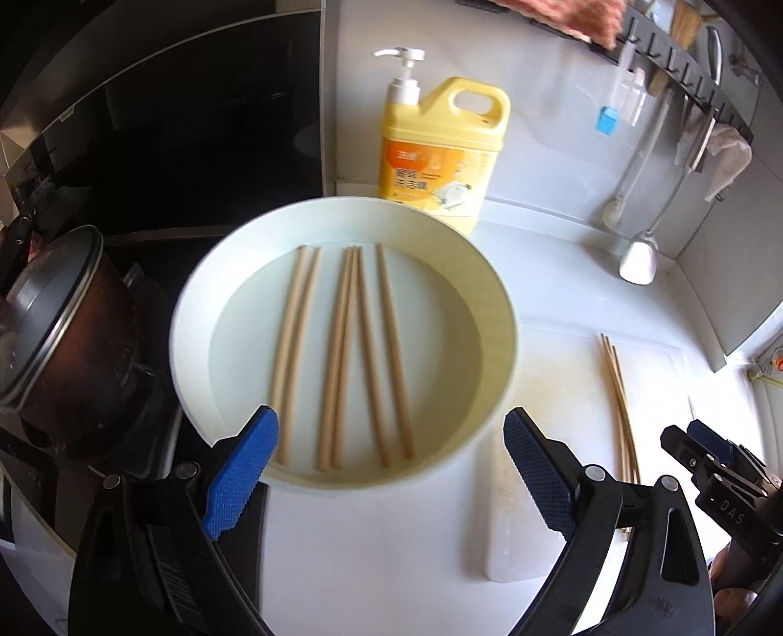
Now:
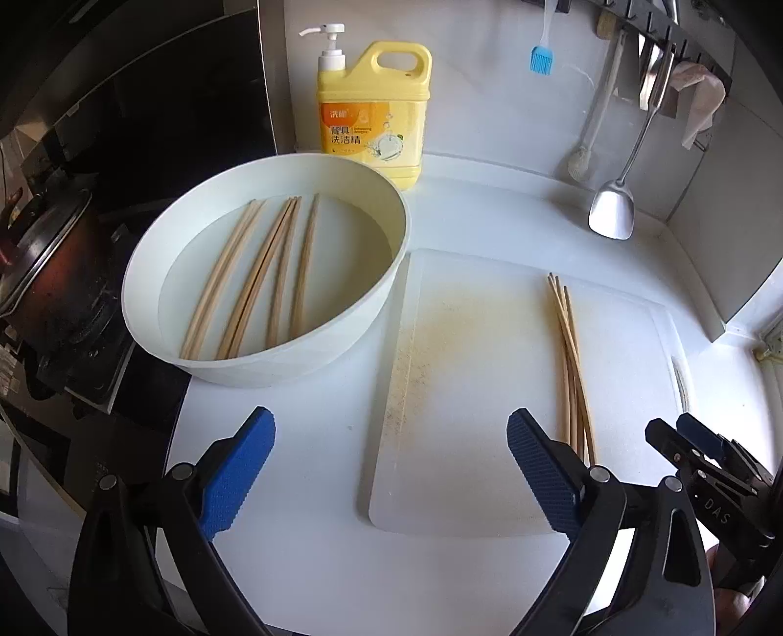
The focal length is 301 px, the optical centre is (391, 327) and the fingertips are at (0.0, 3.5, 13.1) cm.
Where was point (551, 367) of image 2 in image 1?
[610, 425]
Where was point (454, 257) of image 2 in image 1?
[524, 321]
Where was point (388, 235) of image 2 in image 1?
[467, 299]
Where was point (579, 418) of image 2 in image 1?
[631, 463]
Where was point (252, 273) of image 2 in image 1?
[334, 340]
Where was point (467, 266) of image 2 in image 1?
[537, 331]
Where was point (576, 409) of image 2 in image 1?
[628, 457]
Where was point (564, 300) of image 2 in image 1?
[614, 360]
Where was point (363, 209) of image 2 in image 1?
[433, 266]
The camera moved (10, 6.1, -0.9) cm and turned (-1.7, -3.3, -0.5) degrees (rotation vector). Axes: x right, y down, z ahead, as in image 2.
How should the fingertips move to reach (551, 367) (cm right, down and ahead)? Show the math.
Same point in image 1: (610, 425)
Lens distortion: too large to triangulate
Depth by eye ≈ 24.5 cm
Right of the camera ≈ 14.6 cm
Down from the camera ≈ 3.6 cm
Offset = (right, down, depth) − fingertips = (14.6, 3.6, 24.5) − (0.0, 3.5, 13.1) = (14.6, 0.1, 11.4) cm
Between the fingers? no
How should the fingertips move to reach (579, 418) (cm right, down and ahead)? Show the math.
Same point in image 1: (631, 463)
Lens distortion: too large to triangulate
Depth by eye ≈ 21.1 cm
Right of the camera ≈ 16.0 cm
Down from the camera ≈ 7.7 cm
Offset = (right, down, depth) − fingertips = (16.0, 7.7, 21.1) − (0.0, 3.5, 13.1) = (16.0, 4.2, 8.0) cm
Between the fingers? no
